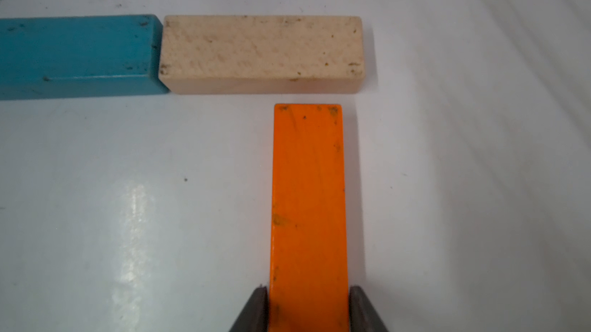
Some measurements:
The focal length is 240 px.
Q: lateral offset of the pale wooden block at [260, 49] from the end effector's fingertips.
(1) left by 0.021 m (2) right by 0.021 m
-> (1)
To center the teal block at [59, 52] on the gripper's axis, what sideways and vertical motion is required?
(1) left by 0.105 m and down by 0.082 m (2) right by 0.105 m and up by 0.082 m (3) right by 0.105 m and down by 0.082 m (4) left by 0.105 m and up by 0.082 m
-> (4)
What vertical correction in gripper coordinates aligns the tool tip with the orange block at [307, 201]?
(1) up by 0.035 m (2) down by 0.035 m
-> (1)
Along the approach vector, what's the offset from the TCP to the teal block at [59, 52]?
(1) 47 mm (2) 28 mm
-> (1)
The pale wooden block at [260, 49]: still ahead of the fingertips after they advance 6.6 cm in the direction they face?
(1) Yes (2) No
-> (2)
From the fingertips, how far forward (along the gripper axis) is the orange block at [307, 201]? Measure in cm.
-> 1.5 cm.
